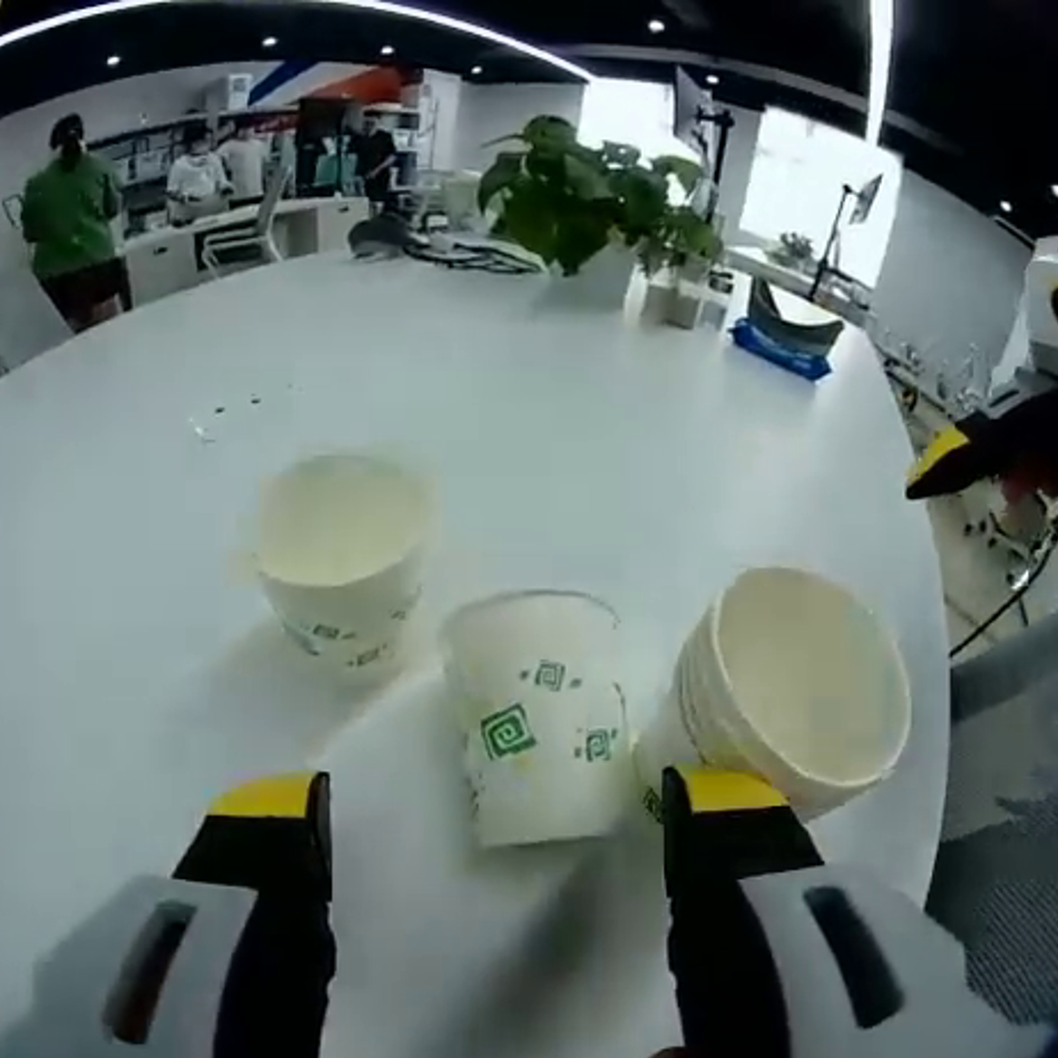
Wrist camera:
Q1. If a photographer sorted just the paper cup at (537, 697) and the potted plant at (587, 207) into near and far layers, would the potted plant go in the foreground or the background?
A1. the background

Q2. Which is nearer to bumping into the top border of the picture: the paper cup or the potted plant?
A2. the potted plant

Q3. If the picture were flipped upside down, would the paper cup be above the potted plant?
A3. yes

